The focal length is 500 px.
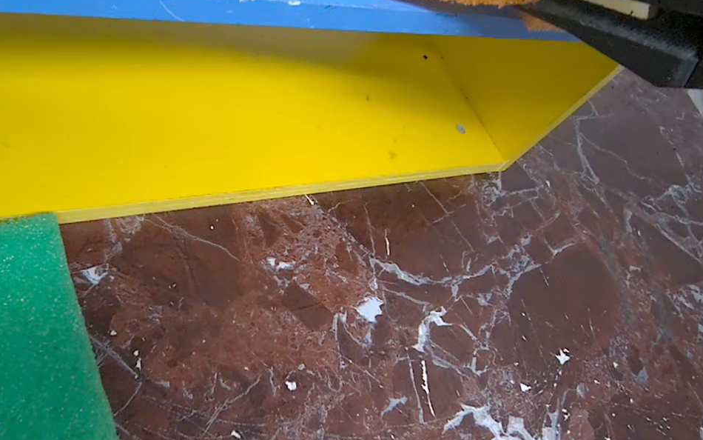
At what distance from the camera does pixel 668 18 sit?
225 millimetres

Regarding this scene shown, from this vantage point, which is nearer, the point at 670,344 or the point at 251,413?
the point at 251,413

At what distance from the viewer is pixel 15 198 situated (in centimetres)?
23.5

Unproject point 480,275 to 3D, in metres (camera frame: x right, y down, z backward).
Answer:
(0.091, 0.040, -0.399)

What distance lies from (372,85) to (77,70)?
0.766ft

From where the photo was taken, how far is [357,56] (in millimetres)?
440

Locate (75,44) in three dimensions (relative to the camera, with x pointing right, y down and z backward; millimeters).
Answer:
(-181, -109, -303)

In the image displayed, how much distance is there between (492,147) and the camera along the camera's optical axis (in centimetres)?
47.1

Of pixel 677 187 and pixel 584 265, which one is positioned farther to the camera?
pixel 677 187

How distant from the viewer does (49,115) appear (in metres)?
0.269

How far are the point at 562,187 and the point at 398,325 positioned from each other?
10.04 inches

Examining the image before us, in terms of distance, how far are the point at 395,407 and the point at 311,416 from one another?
0.057m

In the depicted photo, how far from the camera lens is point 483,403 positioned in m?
0.340

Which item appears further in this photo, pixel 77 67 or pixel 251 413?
pixel 77 67

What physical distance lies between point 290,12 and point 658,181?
1.726 ft

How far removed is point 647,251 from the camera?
0.528 m

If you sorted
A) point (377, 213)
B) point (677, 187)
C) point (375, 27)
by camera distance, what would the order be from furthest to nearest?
point (677, 187), point (377, 213), point (375, 27)

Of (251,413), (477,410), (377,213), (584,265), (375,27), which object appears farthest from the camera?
(584,265)

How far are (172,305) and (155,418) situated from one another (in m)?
0.058

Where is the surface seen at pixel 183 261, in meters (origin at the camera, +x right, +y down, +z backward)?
(-0.099, 0.023, -0.280)

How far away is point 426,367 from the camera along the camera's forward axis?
0.331 m

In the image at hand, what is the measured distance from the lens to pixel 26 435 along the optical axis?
18.2cm

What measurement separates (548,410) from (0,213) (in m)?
0.360
